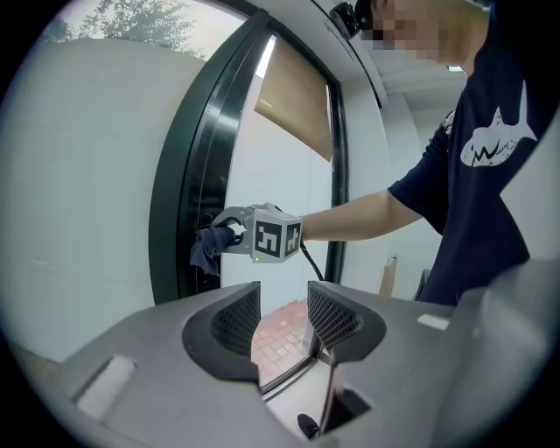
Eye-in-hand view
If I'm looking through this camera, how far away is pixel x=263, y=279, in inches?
19.4 in.
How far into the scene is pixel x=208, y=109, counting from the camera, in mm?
271 mm.
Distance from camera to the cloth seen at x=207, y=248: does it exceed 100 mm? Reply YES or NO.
YES.
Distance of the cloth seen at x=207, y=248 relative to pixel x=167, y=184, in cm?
16.9 cm.
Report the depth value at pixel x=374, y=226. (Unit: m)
0.245 m.
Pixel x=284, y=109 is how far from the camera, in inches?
19.1 in.
